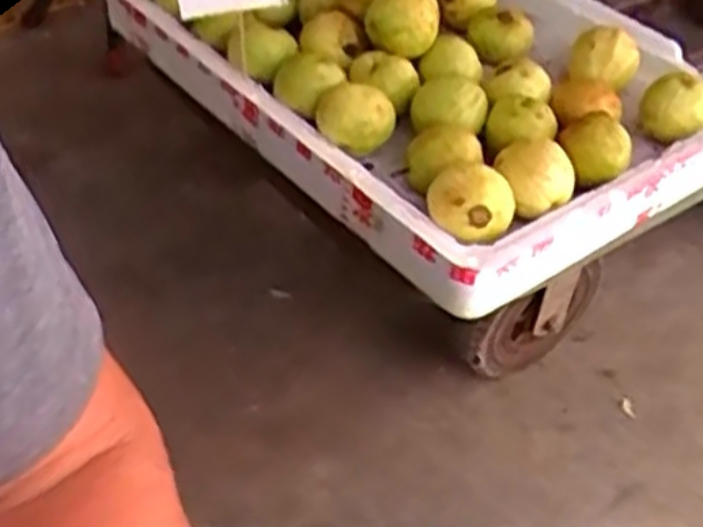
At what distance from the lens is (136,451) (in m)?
0.39

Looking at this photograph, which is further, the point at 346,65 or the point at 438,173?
the point at 346,65

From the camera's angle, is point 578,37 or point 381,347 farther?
point 381,347

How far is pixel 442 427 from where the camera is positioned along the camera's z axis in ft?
3.47

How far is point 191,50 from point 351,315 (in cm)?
42.8

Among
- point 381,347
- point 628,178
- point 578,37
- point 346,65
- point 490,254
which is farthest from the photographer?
point 381,347

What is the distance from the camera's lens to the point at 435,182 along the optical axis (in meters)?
0.79

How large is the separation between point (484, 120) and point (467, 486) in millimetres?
367

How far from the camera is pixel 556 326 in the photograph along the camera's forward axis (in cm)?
102.2

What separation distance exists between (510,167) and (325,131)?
0.17 metres

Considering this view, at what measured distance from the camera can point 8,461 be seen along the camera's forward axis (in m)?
0.35

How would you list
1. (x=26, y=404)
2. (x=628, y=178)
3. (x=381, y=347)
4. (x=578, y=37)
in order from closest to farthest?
(x=26, y=404) → (x=628, y=178) → (x=578, y=37) → (x=381, y=347)

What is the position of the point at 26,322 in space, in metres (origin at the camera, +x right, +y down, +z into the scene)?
(-0.112, 0.020, 0.335)

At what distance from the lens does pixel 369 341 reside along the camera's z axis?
1.23 metres

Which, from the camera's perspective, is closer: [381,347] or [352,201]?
[352,201]

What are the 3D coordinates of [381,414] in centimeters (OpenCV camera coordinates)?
(3.4, 17.3, 110.4)

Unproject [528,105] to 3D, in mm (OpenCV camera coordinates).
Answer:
(159, -143, 860)

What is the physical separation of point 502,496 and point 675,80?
1.468ft

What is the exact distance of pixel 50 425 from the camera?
1.176 ft

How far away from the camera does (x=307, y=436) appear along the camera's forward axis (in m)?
1.09

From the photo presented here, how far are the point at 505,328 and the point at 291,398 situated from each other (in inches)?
12.40

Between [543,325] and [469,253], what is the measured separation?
0.30 metres

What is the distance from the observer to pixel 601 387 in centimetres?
113.3
